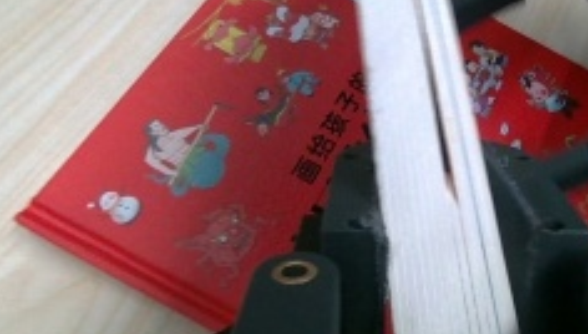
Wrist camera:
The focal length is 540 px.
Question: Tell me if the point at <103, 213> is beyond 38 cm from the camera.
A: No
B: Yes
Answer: A

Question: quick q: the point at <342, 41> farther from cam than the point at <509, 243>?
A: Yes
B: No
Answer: A

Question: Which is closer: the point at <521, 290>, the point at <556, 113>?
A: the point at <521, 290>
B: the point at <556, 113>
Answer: A

